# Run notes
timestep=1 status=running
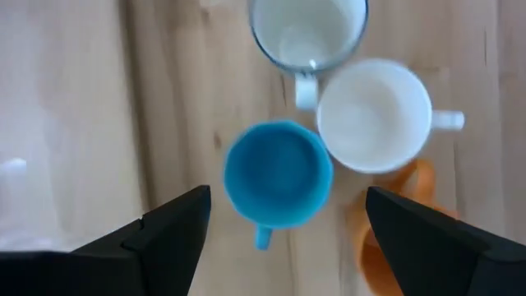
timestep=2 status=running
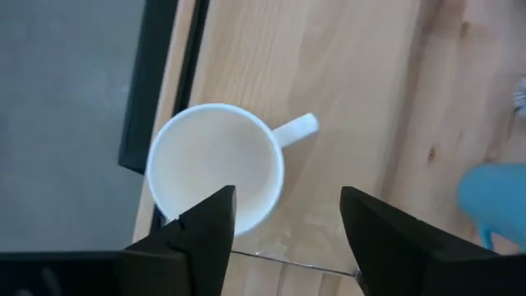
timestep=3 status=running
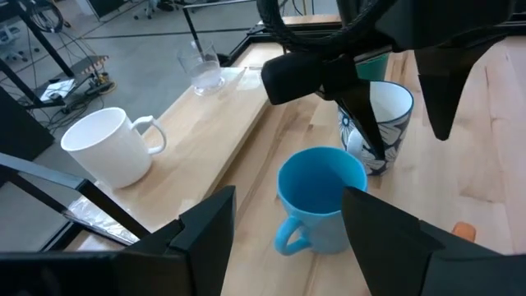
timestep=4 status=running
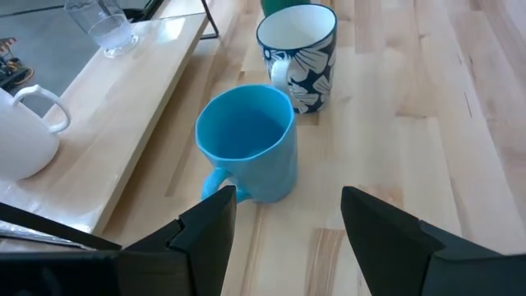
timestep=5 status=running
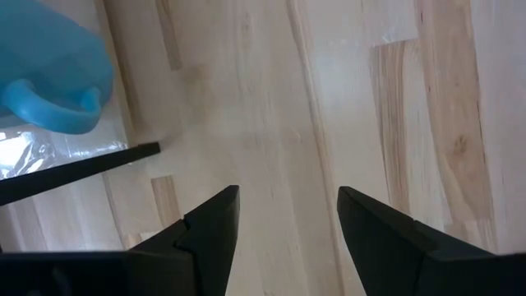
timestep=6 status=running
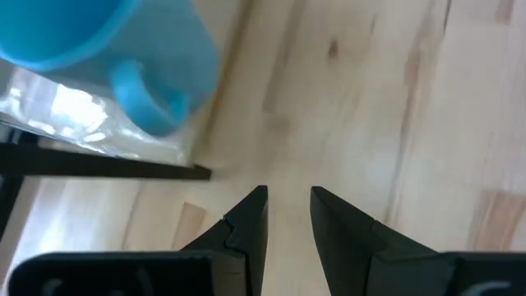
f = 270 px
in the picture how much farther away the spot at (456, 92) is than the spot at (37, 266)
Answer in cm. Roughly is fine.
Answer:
17 cm
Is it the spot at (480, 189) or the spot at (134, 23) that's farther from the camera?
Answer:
The spot at (480, 189)
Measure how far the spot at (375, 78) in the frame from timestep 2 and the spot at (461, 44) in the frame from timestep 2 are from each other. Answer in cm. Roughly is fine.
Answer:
13 cm
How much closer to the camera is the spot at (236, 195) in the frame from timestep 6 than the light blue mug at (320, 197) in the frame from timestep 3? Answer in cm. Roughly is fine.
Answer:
11 cm
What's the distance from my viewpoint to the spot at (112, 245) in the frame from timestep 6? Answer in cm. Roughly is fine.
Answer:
25 cm
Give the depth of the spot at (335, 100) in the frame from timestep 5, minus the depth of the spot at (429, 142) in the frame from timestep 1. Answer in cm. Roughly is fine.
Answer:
-5 cm
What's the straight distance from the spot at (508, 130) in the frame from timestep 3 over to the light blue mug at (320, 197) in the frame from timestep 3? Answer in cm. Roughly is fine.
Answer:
29 cm
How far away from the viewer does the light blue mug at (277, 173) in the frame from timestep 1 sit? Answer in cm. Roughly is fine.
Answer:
30 cm
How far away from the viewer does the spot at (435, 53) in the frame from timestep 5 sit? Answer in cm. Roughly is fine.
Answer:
22 cm
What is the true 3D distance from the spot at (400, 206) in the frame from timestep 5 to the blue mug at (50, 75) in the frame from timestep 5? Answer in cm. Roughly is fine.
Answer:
28 cm
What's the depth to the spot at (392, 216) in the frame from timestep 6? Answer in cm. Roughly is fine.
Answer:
20 cm
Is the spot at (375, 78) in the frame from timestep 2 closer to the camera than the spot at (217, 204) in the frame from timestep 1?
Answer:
Yep
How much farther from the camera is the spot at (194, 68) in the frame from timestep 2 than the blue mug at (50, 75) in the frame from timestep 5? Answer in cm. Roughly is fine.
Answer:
12 cm
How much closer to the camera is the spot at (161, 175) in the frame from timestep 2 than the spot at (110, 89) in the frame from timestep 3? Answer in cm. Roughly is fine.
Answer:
263 cm
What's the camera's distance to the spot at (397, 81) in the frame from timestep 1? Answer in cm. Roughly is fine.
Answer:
20 cm
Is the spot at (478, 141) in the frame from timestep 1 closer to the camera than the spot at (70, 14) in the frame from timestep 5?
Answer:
Nope
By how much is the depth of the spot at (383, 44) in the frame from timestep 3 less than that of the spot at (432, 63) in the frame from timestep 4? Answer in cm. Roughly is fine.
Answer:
17 cm
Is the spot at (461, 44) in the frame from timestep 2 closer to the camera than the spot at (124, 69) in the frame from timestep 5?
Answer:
Nope
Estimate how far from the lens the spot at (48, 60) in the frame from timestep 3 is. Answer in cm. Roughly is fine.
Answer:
361 cm
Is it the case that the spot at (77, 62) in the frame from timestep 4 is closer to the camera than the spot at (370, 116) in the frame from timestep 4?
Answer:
Nope
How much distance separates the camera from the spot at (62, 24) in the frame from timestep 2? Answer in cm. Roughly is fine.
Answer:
111 cm
